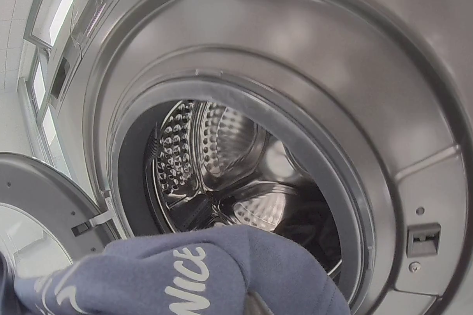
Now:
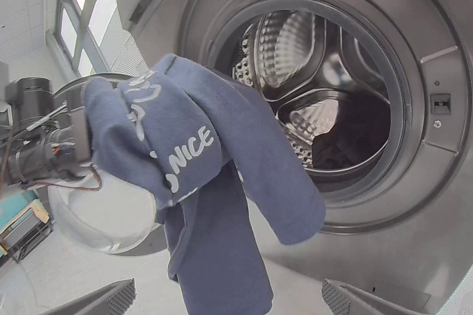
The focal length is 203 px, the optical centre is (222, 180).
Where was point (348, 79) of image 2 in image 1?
[295, 172]
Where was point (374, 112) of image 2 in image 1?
[324, 211]
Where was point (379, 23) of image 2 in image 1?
[328, 117]
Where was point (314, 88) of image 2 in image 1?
[257, 180]
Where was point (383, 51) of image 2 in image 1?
[334, 168]
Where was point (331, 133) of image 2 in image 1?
[275, 236]
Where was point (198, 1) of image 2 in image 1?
[101, 81]
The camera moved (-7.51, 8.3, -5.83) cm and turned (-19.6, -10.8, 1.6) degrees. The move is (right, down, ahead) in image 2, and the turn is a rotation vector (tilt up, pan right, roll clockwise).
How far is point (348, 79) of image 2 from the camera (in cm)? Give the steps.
In image 1: (295, 172)
Lens distortion: too large to triangulate
Depth by eye ≈ 39.5 cm
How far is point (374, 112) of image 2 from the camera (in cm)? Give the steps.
In image 1: (324, 211)
Lens distortion: too large to triangulate
Depth by eye ≈ 36.0 cm
